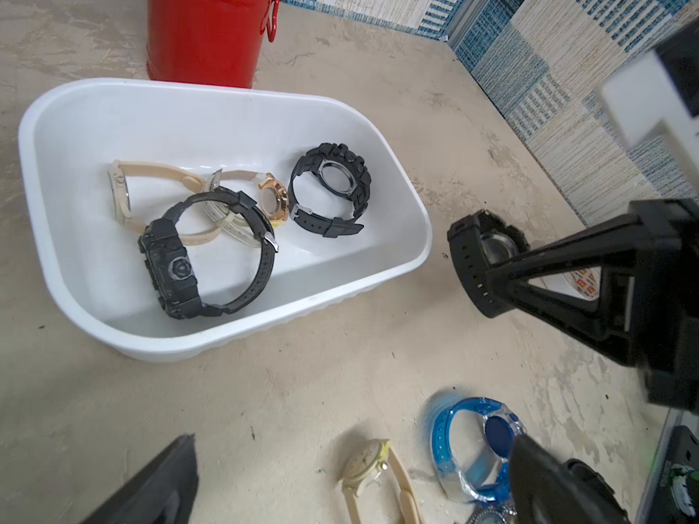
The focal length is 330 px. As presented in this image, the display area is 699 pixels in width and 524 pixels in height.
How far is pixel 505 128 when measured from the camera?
2.011 ft

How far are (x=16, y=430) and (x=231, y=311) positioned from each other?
107 mm

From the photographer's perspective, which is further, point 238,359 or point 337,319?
point 337,319

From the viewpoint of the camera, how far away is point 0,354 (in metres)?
0.166

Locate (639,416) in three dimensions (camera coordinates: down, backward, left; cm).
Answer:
(17.2, -37.8, -34.3)

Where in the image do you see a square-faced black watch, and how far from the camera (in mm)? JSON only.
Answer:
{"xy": [172, 268], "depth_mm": 174}

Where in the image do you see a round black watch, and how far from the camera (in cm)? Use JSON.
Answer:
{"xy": [332, 183], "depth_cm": 32.1}

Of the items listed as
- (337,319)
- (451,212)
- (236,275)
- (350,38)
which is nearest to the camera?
(236,275)

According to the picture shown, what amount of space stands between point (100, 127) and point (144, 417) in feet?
0.531

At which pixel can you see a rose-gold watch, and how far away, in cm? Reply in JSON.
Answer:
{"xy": [269, 198], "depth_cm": 28.1}

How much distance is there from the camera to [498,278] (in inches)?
8.26

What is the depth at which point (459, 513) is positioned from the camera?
0.231 metres

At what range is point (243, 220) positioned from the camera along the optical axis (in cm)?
24.8

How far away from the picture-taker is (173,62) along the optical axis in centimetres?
27.4

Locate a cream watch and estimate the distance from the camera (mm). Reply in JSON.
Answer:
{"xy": [121, 193], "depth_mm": 209}

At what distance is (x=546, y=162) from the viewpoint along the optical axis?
628mm

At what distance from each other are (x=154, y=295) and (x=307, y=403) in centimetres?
11.7

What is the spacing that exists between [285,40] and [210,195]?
0.304 m

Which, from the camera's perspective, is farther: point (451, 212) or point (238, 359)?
point (451, 212)

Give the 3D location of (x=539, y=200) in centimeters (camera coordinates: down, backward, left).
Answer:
(-9.6, -53.6, -31.6)

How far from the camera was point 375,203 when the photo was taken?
306 millimetres
